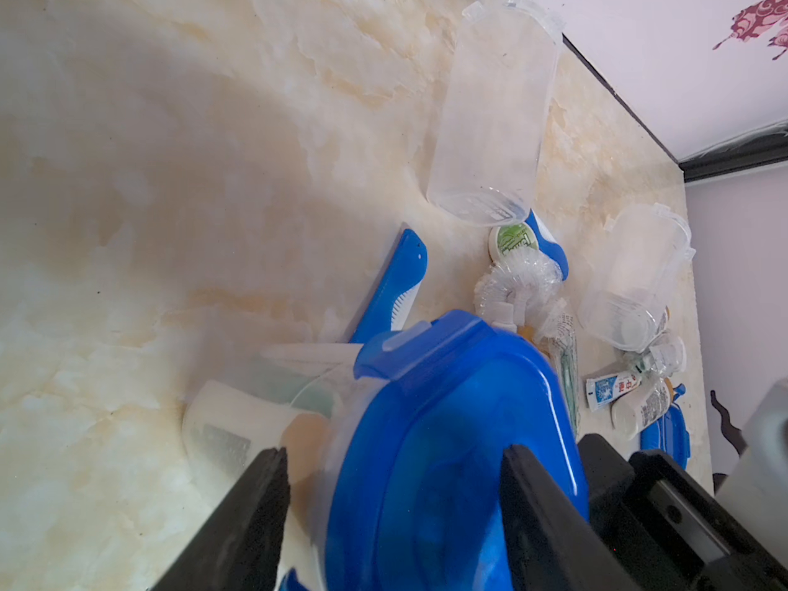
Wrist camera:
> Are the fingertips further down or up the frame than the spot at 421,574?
In the frame, the fingertips appear further up.
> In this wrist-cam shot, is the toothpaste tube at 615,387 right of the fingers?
Yep
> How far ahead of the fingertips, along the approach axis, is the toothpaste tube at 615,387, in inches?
10.2 in in the pointing direction.
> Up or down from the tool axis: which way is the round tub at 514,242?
In the tool frame, pointing straight at the round tub at 514,242 requires the gripper to move down.
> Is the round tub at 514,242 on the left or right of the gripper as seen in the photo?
Going by the photo, right.
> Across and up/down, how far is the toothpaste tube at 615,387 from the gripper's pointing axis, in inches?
To center the toothpaste tube at 615,387 on the tool axis, the gripper moves 9.3 in right and 9.4 in down.
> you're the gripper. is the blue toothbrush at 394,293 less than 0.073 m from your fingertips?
Nope
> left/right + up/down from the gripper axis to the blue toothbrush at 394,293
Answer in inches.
The gripper should go 0.1 in right and 2.4 in down.
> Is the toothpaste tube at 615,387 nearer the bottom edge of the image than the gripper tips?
Nope.
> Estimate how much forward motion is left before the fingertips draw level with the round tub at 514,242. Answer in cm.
Something like 24.9 cm.
